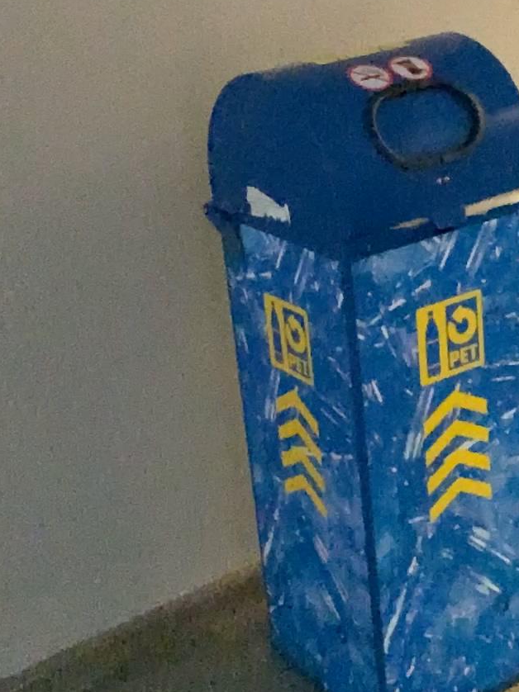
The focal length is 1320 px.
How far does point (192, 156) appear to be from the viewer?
2.30 metres

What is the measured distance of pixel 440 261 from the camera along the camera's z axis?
1.93 meters

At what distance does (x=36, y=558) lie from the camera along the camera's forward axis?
92.4 inches

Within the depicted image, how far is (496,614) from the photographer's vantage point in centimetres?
218

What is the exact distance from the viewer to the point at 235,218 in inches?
80.5

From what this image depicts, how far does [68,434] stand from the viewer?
7.59ft

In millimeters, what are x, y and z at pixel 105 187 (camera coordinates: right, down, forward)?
(-258, -267, 2223)

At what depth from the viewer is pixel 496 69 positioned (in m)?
2.02

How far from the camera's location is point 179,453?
8.03ft

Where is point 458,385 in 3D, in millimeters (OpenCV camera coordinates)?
(305, 61, 2015)

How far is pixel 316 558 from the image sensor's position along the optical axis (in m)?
2.17
